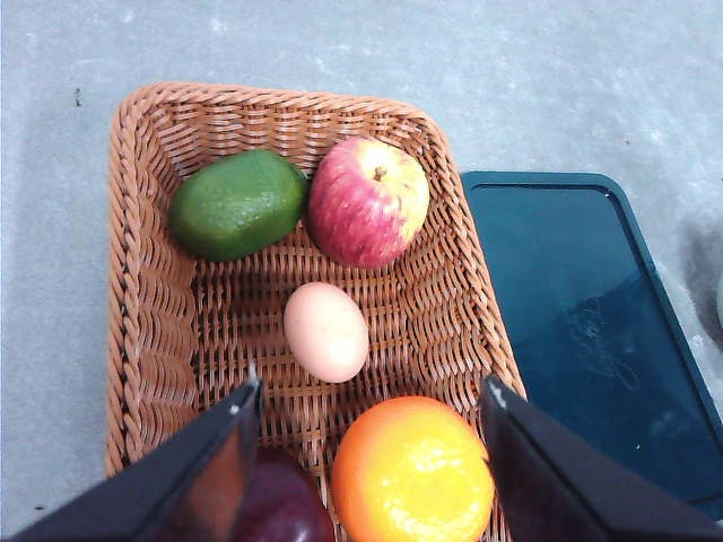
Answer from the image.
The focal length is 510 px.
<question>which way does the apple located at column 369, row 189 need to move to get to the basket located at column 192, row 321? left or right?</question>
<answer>left</answer>
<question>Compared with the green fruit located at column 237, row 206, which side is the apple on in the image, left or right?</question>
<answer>right</answer>
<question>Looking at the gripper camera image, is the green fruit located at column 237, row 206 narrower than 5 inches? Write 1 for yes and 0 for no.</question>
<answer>1</answer>
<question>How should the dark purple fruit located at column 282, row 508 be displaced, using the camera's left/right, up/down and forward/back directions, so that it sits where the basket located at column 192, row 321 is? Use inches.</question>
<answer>2.6 inches to the left; 2.7 inches up; 3.1 inches forward</answer>
